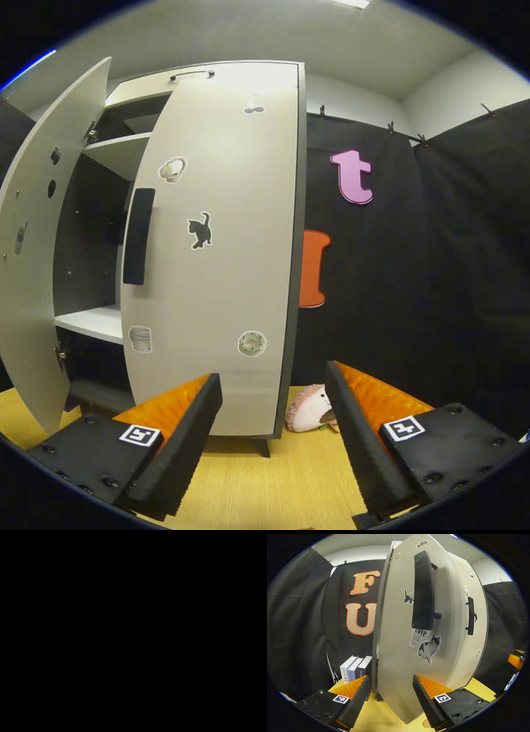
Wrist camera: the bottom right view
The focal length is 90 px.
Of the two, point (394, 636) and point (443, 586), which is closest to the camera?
The nearer one is point (443, 586).

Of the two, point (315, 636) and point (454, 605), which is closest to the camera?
The nearer one is point (454, 605).

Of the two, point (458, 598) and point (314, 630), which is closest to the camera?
The nearer one is point (458, 598).

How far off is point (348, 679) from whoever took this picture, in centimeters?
That's 31.3 centimetres.

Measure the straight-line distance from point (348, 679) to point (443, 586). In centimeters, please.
I get 47.2 centimetres.

